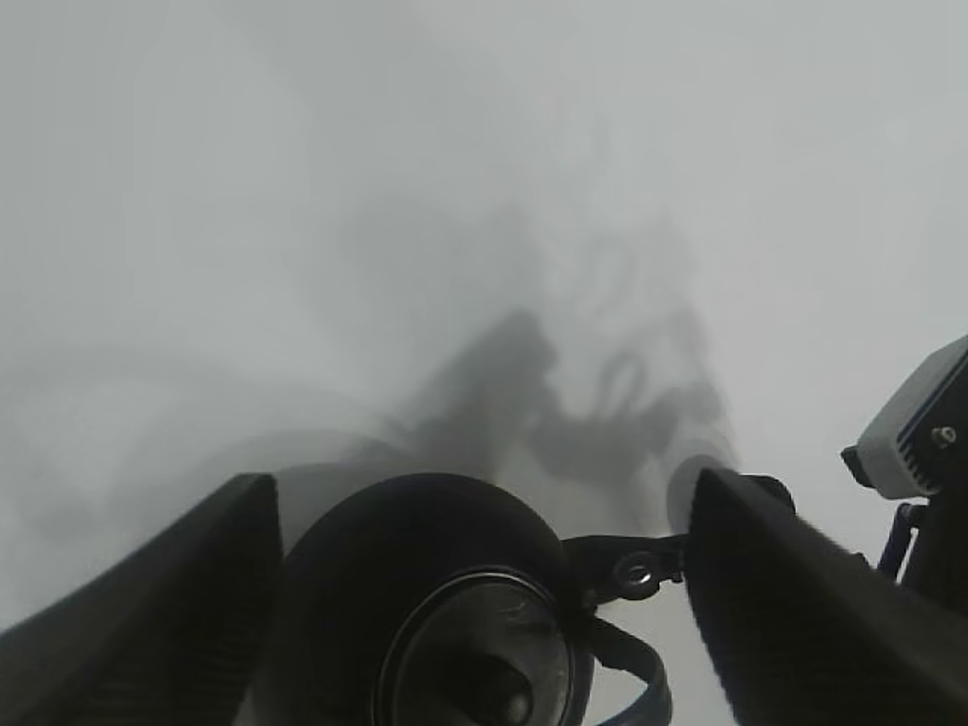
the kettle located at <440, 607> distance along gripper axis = 10.3 cm
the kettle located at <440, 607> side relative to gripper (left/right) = left
